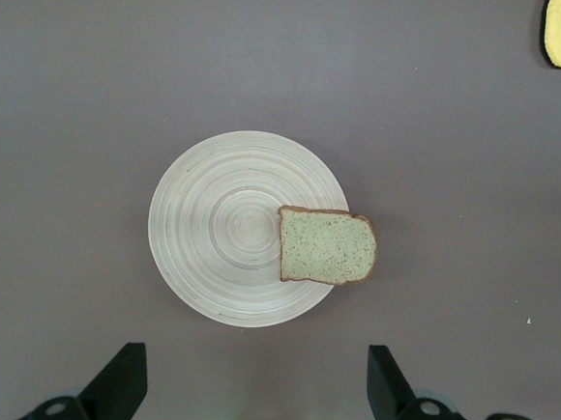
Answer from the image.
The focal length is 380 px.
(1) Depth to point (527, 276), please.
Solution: 60.3 centimeters.
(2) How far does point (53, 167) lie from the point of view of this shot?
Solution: 56.8 centimeters.
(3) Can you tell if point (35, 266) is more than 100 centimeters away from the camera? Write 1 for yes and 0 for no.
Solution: 0
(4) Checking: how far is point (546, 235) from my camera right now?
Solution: 58.6 centimeters.
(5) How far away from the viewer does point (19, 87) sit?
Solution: 54.2 centimeters.
